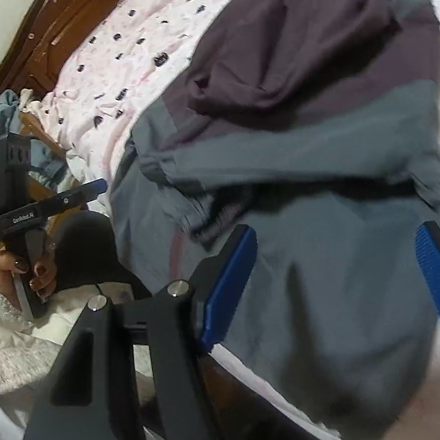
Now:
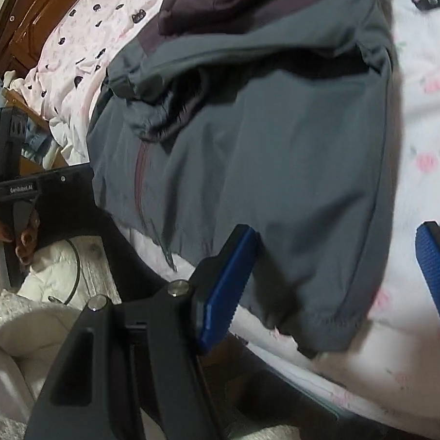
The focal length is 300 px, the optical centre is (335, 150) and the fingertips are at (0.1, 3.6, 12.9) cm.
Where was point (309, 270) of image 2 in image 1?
[358, 385]
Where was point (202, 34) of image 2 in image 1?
[240, 128]
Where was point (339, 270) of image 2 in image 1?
[385, 386]
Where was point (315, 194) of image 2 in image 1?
[370, 332]
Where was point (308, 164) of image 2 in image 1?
[363, 303]
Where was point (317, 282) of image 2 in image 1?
[365, 394]
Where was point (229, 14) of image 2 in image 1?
[268, 109]
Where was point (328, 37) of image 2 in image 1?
[382, 165]
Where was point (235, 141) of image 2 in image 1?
[283, 259]
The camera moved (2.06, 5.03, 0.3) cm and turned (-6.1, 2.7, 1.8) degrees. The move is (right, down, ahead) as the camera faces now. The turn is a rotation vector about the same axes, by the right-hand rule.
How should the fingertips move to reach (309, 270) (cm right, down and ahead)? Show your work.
In image 1: (358, 385)
Lens distortion: too large to triangulate
Depth by eye ≈ 12.3 cm
Right of the camera ≈ -1.1 cm
Down from the camera ≈ 5.2 cm
Offset = (right, down, depth) - fingertips = (-1.1, 5.2, 12.3) - (0.1, 3.6, 12.9) = (-1.2, 1.6, -0.6) cm
Is that point where the fingertips would close? maybe
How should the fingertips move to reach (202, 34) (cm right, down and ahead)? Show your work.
In image 1: (240, 128)
Lens distortion: too large to triangulate
Depth by eye ≈ 19.5 cm
Right of the camera ≈ -9.9 cm
Down from the camera ≈ -8.6 cm
Offset = (right, down, depth) - fingertips = (-9.9, -8.6, 19.5) - (0.1, 3.6, 12.9) = (-10.0, -12.2, 6.6) cm
Is that point where the fingertips would close? no
